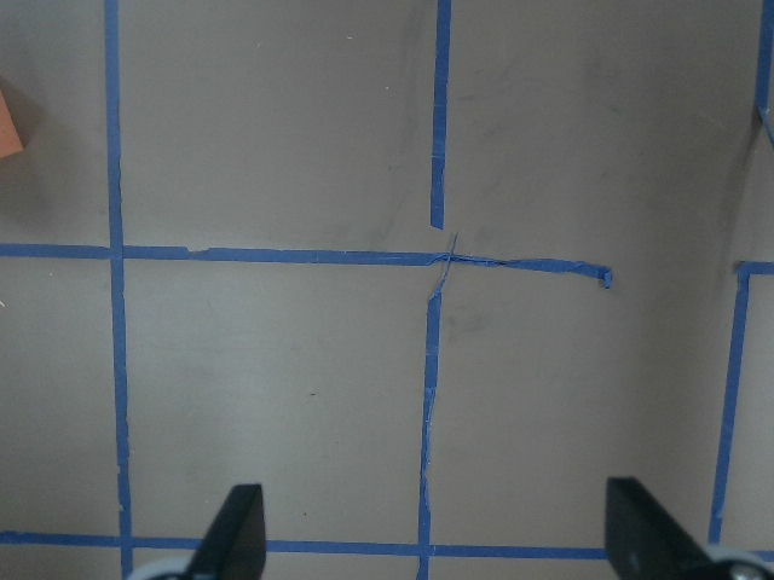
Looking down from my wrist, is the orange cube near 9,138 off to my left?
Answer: yes
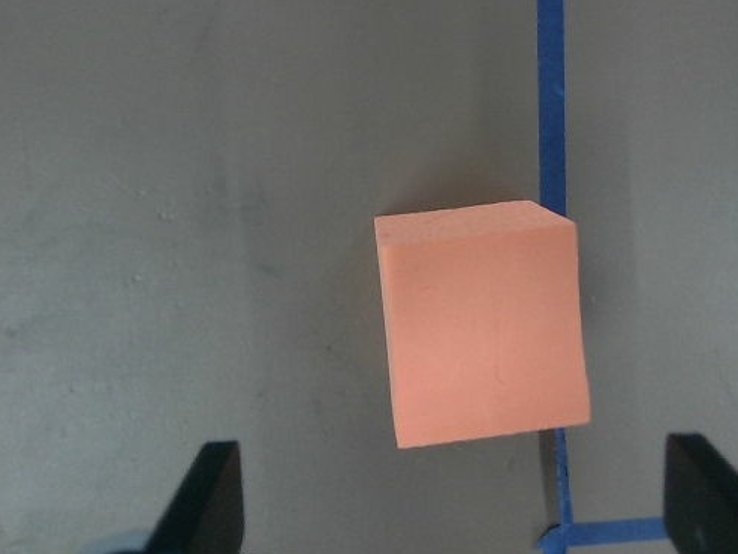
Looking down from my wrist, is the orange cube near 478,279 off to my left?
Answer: no
